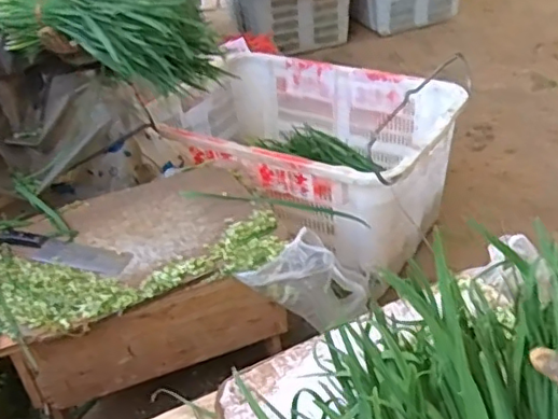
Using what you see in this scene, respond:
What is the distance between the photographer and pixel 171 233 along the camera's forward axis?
117.7cm

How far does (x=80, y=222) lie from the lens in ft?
4.074

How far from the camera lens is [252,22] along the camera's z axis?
279.1cm

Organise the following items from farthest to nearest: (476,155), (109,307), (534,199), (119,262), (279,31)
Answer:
(279,31)
(476,155)
(534,199)
(119,262)
(109,307)

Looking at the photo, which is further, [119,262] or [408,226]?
[408,226]

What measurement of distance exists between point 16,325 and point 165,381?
14.45 inches

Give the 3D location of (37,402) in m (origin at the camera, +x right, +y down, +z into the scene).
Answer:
(-0.405, 0.323, 1.065)

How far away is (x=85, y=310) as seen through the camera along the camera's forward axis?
3.299 ft

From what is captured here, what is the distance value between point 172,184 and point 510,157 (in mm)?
1072

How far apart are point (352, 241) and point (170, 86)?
48.7 cm

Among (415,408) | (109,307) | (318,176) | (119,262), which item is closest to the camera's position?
(415,408)

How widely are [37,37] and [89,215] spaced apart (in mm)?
379

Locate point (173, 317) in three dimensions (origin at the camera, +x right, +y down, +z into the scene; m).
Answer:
(-0.176, 0.181, 1.070)

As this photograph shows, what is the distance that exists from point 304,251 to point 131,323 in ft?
1.017

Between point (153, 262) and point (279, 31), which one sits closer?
point (153, 262)

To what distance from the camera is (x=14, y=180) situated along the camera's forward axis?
1.326 m

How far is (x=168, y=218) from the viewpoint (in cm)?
121.5

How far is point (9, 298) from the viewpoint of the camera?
1.061 m

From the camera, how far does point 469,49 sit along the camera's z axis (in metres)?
2.543

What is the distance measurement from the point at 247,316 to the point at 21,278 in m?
0.390

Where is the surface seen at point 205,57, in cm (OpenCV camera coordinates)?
(-13.3, -27.3, 116.3)

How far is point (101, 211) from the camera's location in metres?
1.271

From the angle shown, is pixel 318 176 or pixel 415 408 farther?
pixel 318 176
